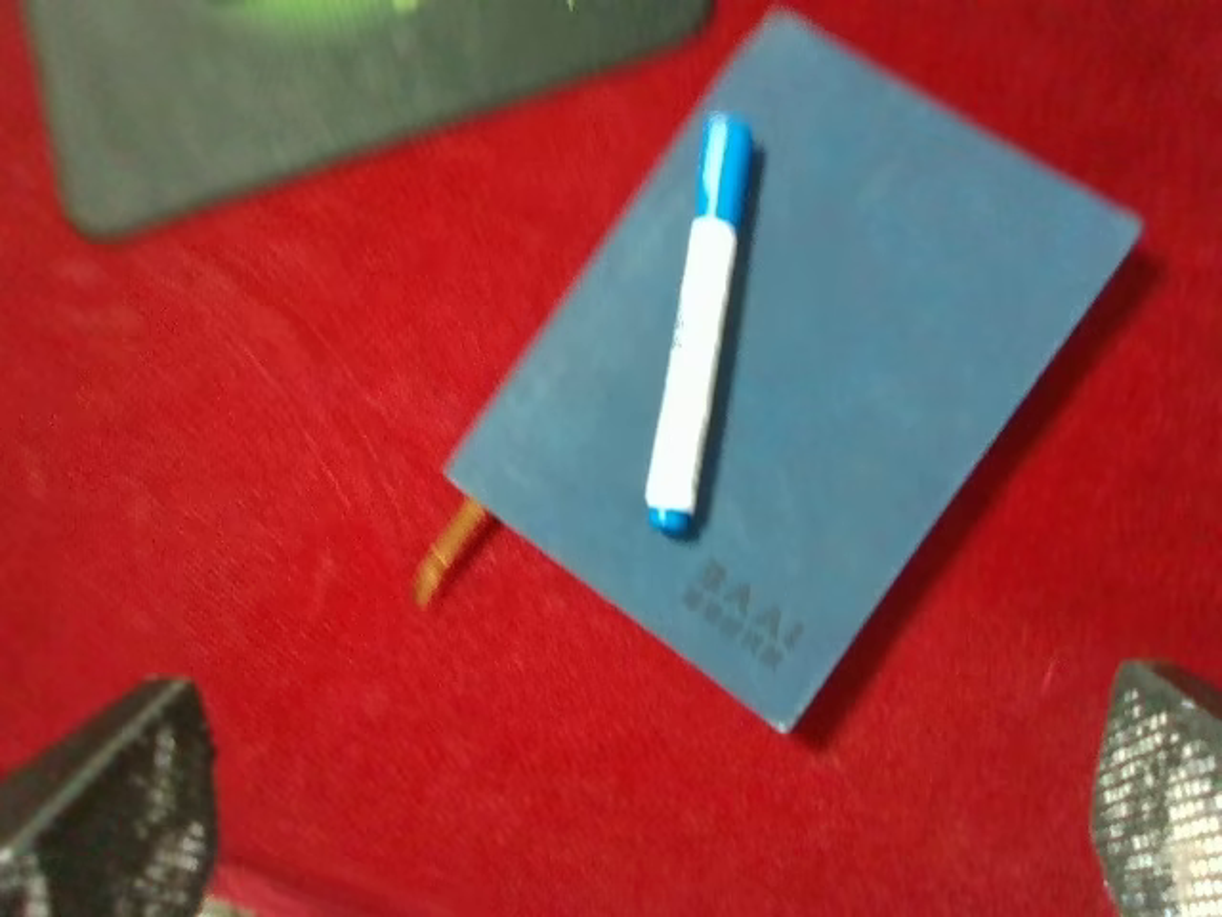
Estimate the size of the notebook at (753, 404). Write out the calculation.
Actual size ≈ 21.4 cm
Endpoints: (614, 602), (956, 117)
Size in the image = √((956 − 614)² + (602 − 117)²) = 593 px
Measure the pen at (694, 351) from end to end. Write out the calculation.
Actual size ≈ 15.2 cm
Endpoints: (665, 532), (732, 117)
Size in the image = √((732 − 665)² + (532 − 117)²) = 420 px
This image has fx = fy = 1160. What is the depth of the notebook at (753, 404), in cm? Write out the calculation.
Depth = focal length × actual size / size in the image = 1160 × 21.4 / 593 = 41.9 cm
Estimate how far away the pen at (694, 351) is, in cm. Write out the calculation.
Depth = focal length × actual size / size in the image = 1160 × 15.2 / 420 = 42.0 cm
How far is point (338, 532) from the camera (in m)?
0.455
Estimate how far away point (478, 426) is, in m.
0.435
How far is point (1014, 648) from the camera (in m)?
0.411
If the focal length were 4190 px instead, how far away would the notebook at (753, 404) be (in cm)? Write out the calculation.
Depth = focal length × actual size / size in the image = 4190 × 21.4 / 593 = 151.2 cm
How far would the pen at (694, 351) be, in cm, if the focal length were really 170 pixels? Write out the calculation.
Depth = focal length × actual size / size in the image = 170 × 15.2 / 420 = 6.2 cm
